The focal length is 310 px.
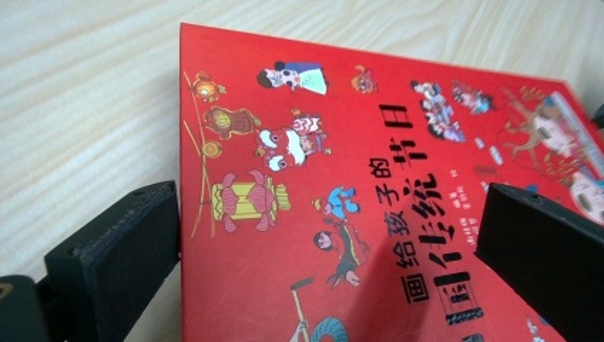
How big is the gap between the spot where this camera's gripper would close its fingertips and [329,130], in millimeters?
23

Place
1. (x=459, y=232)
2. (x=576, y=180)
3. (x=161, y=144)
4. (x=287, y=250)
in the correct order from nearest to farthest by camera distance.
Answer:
(x=287, y=250), (x=459, y=232), (x=161, y=144), (x=576, y=180)

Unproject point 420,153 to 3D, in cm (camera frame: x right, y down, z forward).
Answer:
(4.9, -0.7, 12.7)

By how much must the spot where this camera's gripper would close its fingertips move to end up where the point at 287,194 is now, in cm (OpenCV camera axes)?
(-1.4, 0.0, -1.8)

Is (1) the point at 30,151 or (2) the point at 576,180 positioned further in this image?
(2) the point at 576,180

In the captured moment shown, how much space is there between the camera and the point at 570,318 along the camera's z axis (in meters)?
0.064

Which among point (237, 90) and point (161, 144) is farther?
point (161, 144)

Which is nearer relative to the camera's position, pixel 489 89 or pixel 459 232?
pixel 459 232

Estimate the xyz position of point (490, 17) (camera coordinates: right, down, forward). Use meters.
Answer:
(0.150, -0.122, 0.243)

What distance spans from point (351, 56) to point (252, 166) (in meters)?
0.085

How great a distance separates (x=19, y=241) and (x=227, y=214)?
77 mm

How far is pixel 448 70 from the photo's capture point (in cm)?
17.2

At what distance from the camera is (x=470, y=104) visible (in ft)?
0.534

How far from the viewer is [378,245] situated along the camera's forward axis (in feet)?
0.318

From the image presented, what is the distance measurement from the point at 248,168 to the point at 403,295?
6.0cm

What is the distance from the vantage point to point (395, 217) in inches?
4.08

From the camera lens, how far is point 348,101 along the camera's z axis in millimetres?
129

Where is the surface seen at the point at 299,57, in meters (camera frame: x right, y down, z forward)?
(-0.001, -0.050, 0.135)

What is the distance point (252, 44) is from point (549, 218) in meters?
0.116

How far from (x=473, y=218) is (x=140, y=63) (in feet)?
0.530

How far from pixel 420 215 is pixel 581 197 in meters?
0.107

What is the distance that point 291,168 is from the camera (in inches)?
3.97

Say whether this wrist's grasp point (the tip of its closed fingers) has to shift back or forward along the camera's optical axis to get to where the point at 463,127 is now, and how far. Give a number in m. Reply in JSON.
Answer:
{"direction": "forward", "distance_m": 0.036}

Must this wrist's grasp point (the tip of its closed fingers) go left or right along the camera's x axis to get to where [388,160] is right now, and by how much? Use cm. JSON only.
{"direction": "right", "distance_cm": 2.3}

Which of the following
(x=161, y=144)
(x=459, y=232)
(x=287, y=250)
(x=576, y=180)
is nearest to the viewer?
(x=287, y=250)

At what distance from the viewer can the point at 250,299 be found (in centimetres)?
7.9

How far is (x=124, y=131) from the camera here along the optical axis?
130 mm
